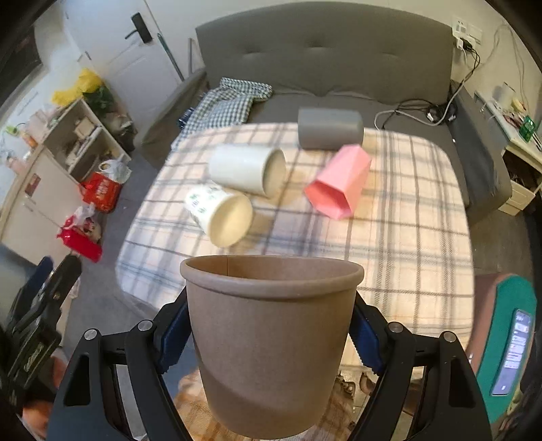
- Which one is less deep in the scene, the printed white paper cup at (220, 213) or the point at (176, 144)?
= printed white paper cup at (220, 213)
- What is the distance between the camera and the grey cup at (330, 129), in inches? Digits only.
= 11.0
- Report the depth value at the plaid-clothed table at (406, 237). Answer in inches. Digits only.
= 9.3
- distance from camera to the plain white cup at (247, 169), in inches? Digits only.
= 10.3
- Estimate how far from the lens the pink cup at (338, 183) is. Answer in inches. Digits only.
= 8.8
- How far away from the viewer does the point at (137, 169) sit, in inches? Digits only.
= 54.1
- Of the two, the point at (252, 118) and the brown paper cup at (271, 339), which one is farther back?
= point at (252, 118)
- At what distance from the camera does the point at (291, 293) appear, in inches? Digits only.
= 2.4
